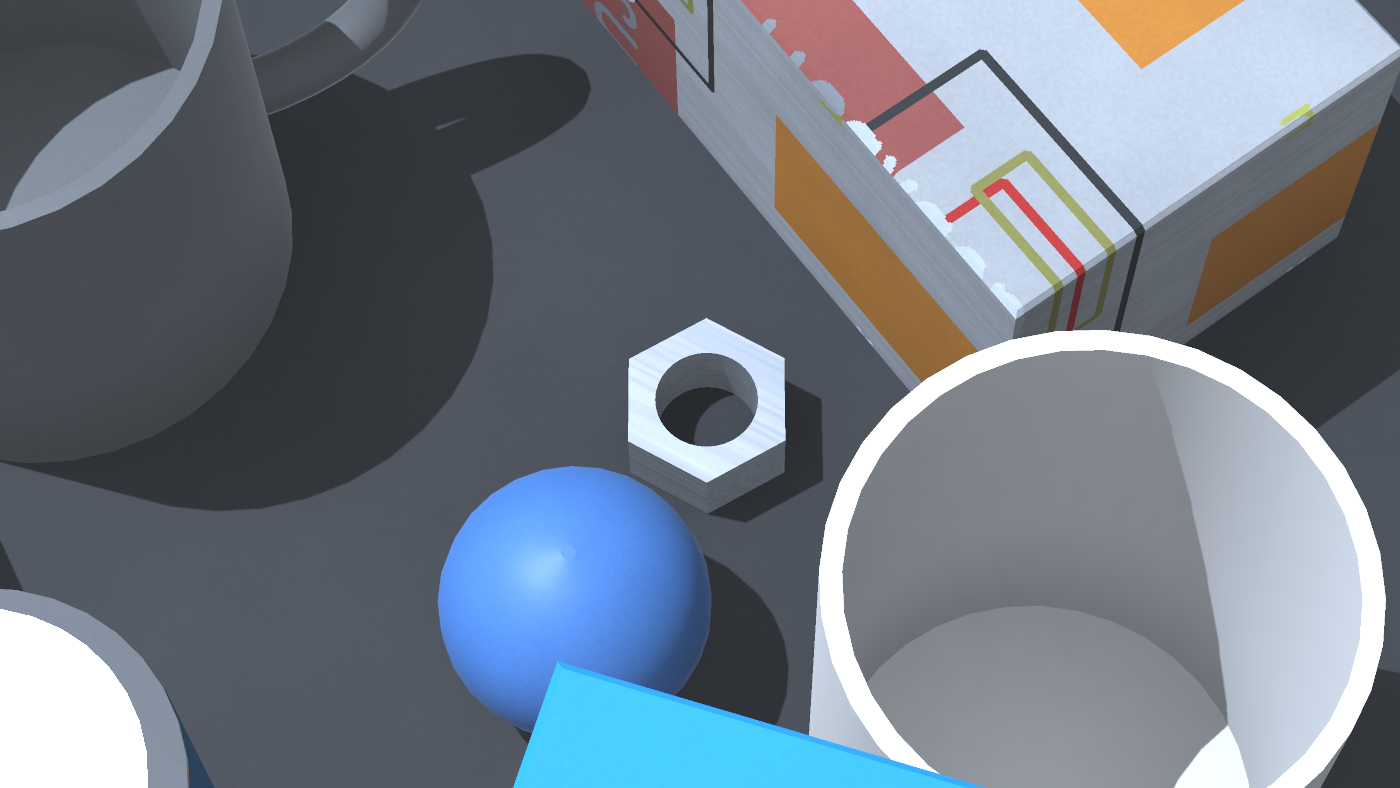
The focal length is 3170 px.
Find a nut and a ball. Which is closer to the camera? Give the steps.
Nut: at (701, 367), depth ≈ 52.8 cm
Ball: at (572, 589), depth ≈ 47.5 cm
Compare the depths: 47.5 < 52.8
Closer to the camera: ball
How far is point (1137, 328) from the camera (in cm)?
51.2
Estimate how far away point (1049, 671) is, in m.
0.51
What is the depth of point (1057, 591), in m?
0.51
